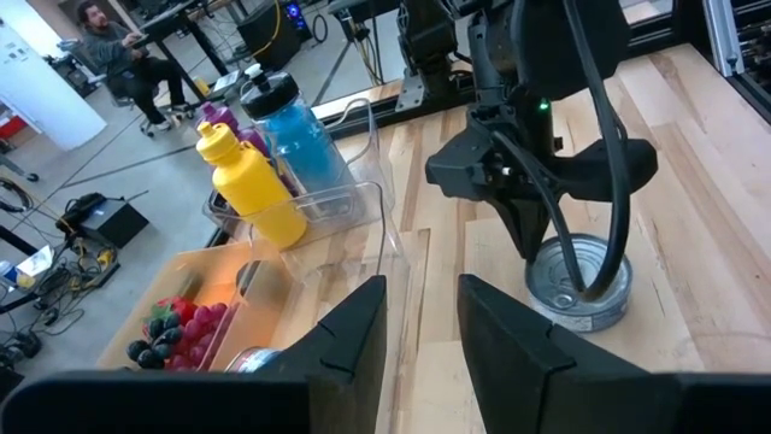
Relative to the dark round fruit located at (137, 345), is a rightward gripper move in the camera view a move toward or away from it?
=> Away from.
In a sideways sweep starting at the far right edge of the camera view, does the gripper line up with the dark round fruit located at (137, 345) after or before its current spot?
=> After.
In a selfie-style mirrored version of this photo, is the tin can located at (255, 356) on the left side?
=> No.
To get the tin can located at (255, 356) centred in the shot as soon as possible, should the camera turn right or left?
=> Left.
